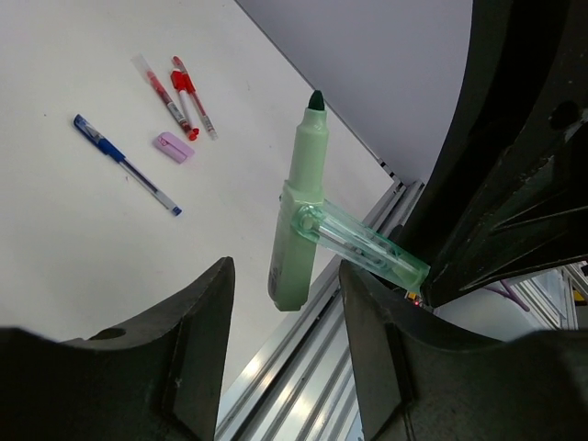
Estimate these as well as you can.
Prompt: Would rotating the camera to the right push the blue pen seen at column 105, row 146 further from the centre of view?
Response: yes

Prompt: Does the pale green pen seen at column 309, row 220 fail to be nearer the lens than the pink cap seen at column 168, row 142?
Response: no

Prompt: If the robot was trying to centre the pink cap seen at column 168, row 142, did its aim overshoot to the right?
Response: yes

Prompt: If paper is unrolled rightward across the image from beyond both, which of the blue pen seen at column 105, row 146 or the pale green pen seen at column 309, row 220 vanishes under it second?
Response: the pale green pen

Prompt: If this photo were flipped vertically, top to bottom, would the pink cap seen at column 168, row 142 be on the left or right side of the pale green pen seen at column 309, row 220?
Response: left

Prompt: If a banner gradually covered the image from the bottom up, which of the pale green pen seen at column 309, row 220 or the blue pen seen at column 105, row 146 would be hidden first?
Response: the pale green pen

